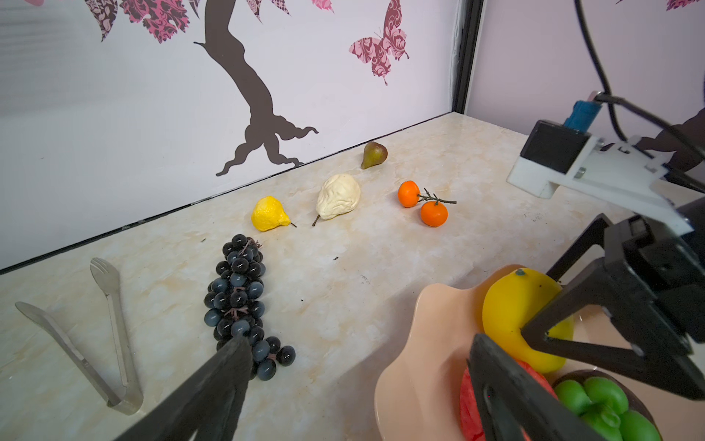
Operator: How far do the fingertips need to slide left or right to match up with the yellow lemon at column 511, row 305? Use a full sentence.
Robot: The side offset from the fingertips to the yellow lemon at column 511, row 305 works out to 13.3 centimeters right.
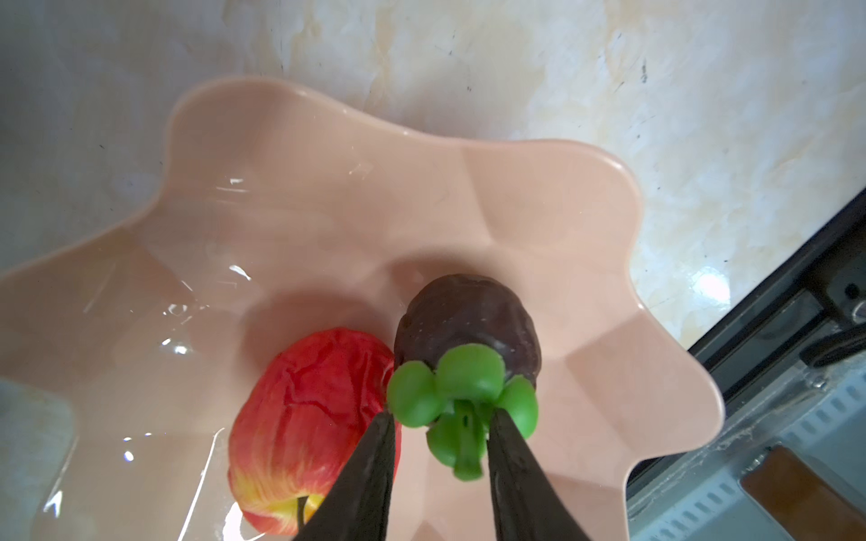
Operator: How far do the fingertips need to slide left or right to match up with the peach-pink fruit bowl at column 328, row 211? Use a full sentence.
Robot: The side offset from the fingertips to the peach-pink fruit bowl at column 328, row 211 works out to 4.0 centimeters left.
